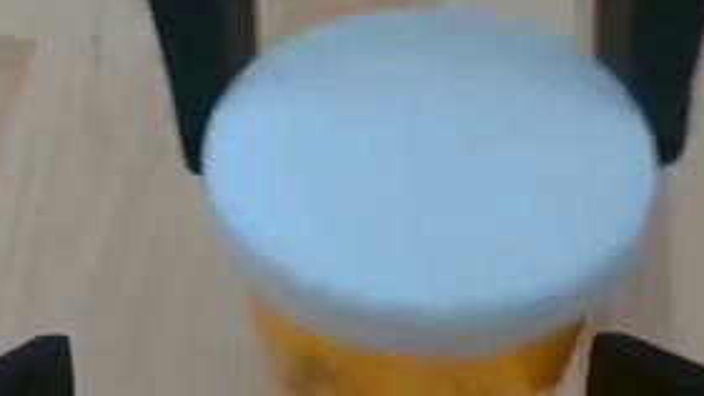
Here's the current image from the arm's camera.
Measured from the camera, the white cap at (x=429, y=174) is 0.079 m away.
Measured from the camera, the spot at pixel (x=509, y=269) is 0.072 m away.
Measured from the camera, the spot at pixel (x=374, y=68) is 0.089 m away.
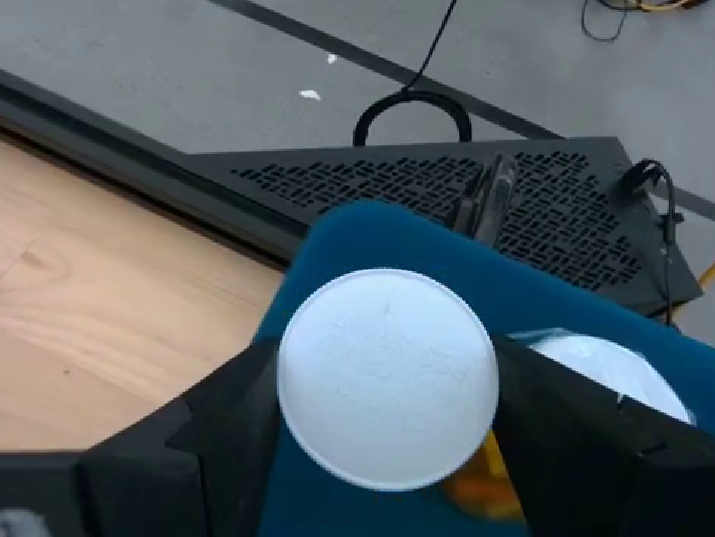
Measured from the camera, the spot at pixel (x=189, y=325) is 0.169 m away.
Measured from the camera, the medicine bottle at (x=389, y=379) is 0.098 m away.
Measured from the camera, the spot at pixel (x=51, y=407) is 0.149 m away.
